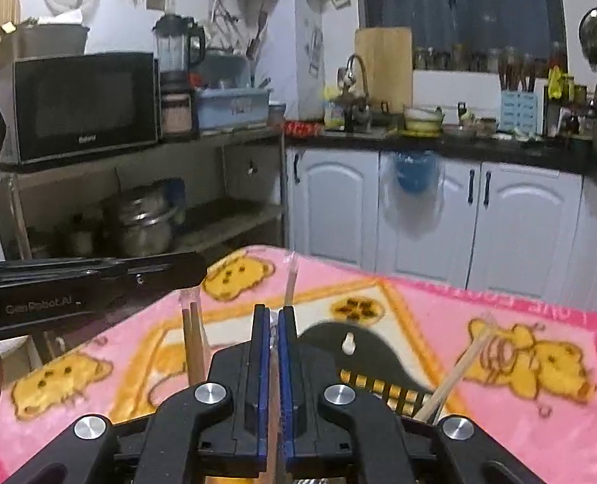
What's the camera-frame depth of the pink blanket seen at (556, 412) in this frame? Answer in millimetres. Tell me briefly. I'd say 351 mm.
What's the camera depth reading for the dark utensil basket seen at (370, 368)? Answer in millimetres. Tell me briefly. Close to 294 mm.
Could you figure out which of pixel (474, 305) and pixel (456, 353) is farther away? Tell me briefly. pixel (474, 305)
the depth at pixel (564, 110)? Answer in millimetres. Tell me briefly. Depth: 1368 mm.
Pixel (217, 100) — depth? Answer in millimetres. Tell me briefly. The camera is 1325 mm from pixel (217, 100).
